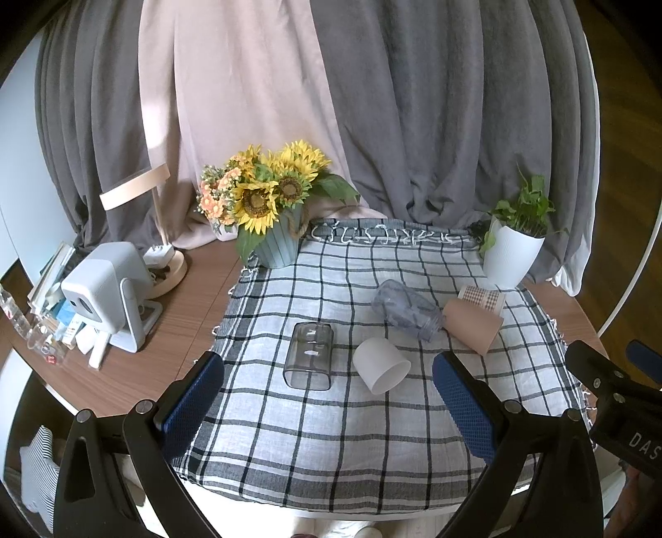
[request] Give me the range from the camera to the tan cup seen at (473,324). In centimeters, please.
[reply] 36.1 centimetres.
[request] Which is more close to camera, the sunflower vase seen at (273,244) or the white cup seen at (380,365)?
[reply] The white cup.
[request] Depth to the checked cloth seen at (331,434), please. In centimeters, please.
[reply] 29.6 centimetres.
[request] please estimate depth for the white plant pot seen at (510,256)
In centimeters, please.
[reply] 44.5 centimetres.
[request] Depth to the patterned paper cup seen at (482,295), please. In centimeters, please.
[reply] 40.8 centimetres.
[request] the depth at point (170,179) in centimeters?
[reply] 58.3 centimetres.
